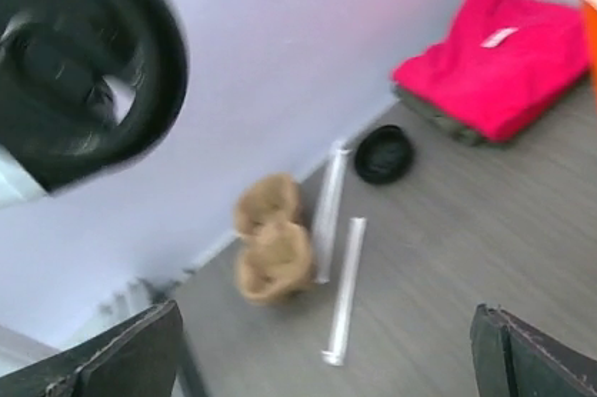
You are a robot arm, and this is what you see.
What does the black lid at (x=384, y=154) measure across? 8.6 cm
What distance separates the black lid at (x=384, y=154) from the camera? 79.9 cm
